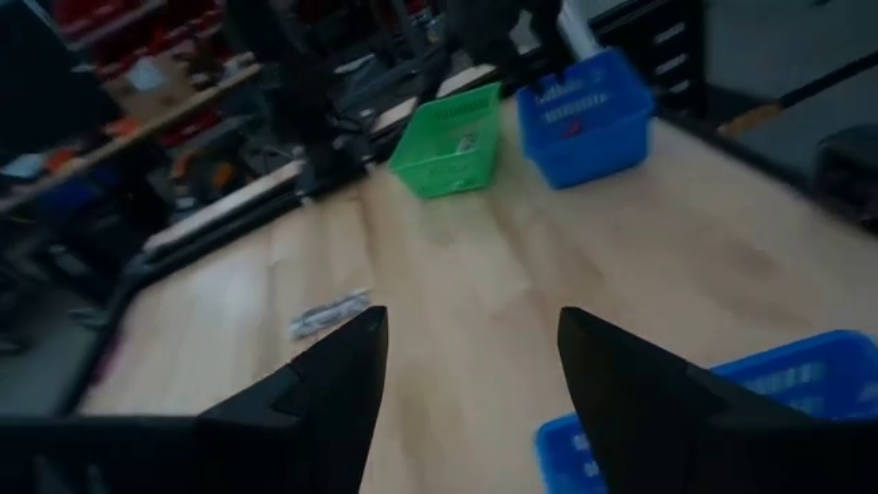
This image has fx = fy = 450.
[request] How far in front of the tool tip does the green tray @ (431, 166) sit along the gripper's axis, ignoring sideways offset? A rough figure will do.
[reply] Roughly 39 cm.
[request] quick check: the green tray @ (431, 166) left or right of the tool tip
[reply] Left.
